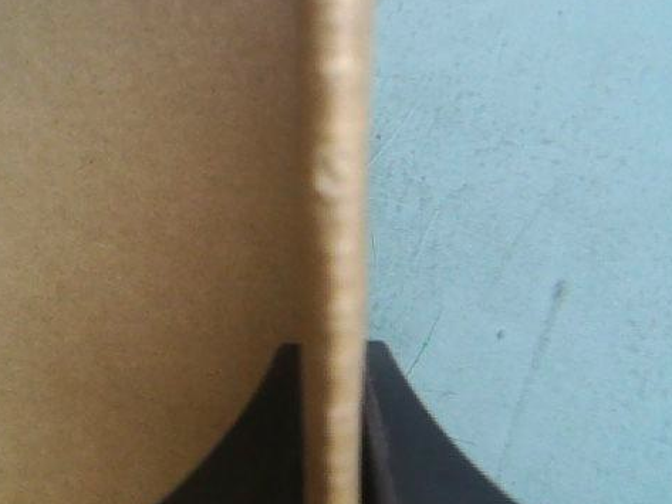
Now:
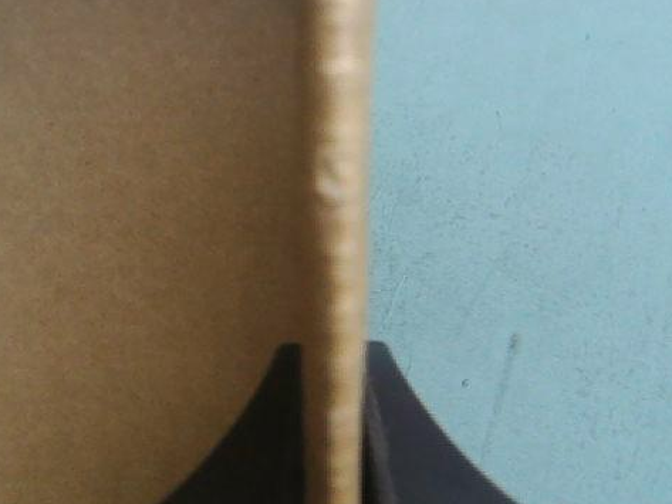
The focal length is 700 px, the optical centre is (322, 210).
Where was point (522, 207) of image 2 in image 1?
[580, 132]
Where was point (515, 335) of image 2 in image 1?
[561, 282]
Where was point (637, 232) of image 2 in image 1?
out of view
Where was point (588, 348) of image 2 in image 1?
[644, 298]
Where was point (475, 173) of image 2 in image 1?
[527, 89]
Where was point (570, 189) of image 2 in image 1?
[639, 110]
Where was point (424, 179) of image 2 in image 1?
[466, 95]
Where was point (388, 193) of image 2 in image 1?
[423, 112]
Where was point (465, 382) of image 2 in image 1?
[501, 333]
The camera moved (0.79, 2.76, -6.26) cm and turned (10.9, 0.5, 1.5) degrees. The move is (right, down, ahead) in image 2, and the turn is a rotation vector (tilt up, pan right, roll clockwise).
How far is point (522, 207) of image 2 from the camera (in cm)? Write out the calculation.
In image 1: (580, 132)
Lens distortion: small
With the camera's turn undone = (580, 132) rotated by (-10.9, -0.5, -1.5) degrees = (572, 259)
Shift in y = 259 − 207 = 52 px
Pixels from centre = 259 − 210 = 49 px
Depth = (focal length × move down − pixels from centre × move ahead) / shift = (700 × 2.76 − 49 × (-6.26)) / 52 = (1932 − (-306.74)) / 52 = 2238.74 / 52 = 43.1 cm
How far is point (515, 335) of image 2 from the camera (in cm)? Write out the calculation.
In image 1: (561, 282)
Lens distortion: small
With the camera's turn undone = (561, 282) rotated by (-10.9, -0.5, -1.5) degrees = (567, 414)
Shift in y = 414 − 335 = 79 px
Pixels from centre = 414 − 210 = 204 px
Depth = (focal length × move down − pixels from centre × move ahead) / shift = (700 × 2.76 − 204 × (-6.26)) / 79 = (1932 − (-1277.04)) / 79 = 3209.04 / 79 = 40.6 cm
